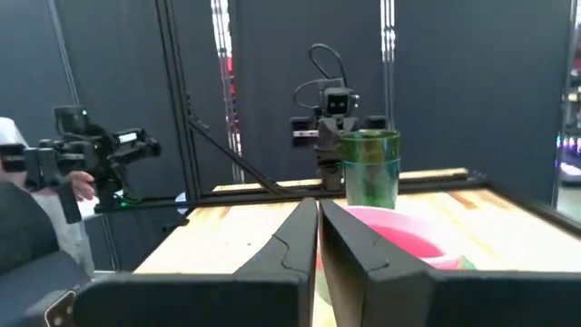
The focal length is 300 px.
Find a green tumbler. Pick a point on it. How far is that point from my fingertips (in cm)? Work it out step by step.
Where the fingertips would meet: at (318, 214), depth ≈ 10.9 cm
Green tumbler: at (369, 146), depth ≈ 42.5 cm
Forward = object depth - fingertip depth = 42.5 - 10.9 = 31.6 cm
Right of the fingertips ≈ 10.6 cm
Down from the fingertips ≈ -4.4 cm
Distance = √(forward² + right² + down²) = √(31.6² + 10.6² + (-4.4)²) = 33.6 cm
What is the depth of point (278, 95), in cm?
160.9
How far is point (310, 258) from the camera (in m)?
0.063
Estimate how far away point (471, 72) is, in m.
1.481
